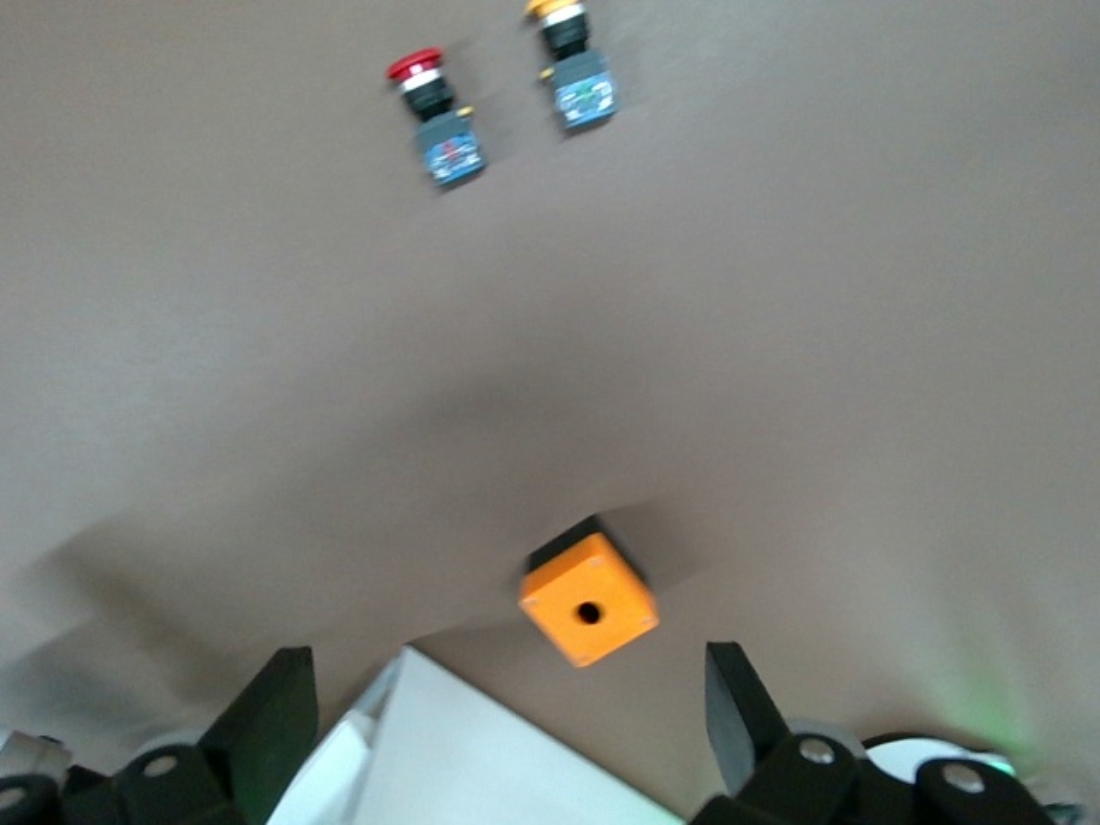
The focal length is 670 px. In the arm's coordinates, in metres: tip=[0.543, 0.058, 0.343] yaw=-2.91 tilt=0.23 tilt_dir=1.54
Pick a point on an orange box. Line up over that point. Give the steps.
Orange box: pixel (588, 602)
Where the gripper would land: (562, 338)
Gap right in the picture ≈ 0.020 m
Gap up in the picture ≈ -0.198 m
Picture right, in the arm's axes = (cos(yaw), sin(yaw)) = (cos(-2.91), sin(-2.91)) = (-0.973, -0.230)
Picture up, in the arm's axes = (-sin(yaw), cos(yaw)) = (0.230, -0.973)
Move = gap right × picture right + gap up × picture up = 0.020 × (-0.973, -0.230) + (-0.198) × (0.230, -0.973) = (-0.065, 0.188) m
Target = tip + move = (0.543, 0.058) + (-0.065, 0.188) = (0.478, 0.246) m
Distance to move = √((-0.065)² + 0.188²) = 0.199 m
Lined up already (within 0.02 m)? 0.199 ≥ 0.02, so no
